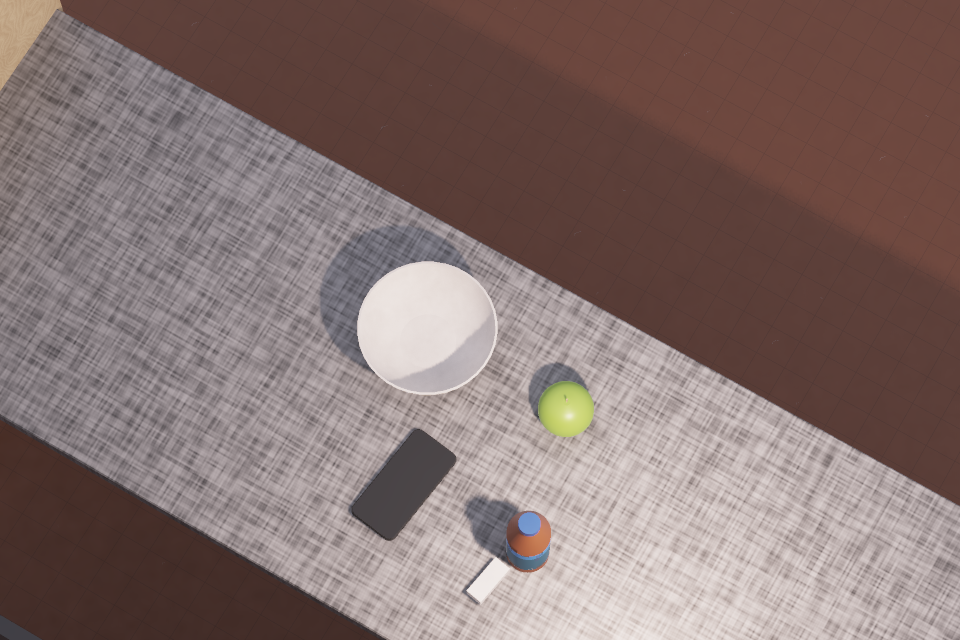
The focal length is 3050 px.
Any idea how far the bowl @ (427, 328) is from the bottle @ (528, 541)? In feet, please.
~1.3 feet.

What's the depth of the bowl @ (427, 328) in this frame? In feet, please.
~14.2 feet.

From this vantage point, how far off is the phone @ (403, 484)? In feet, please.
~13.9 feet.

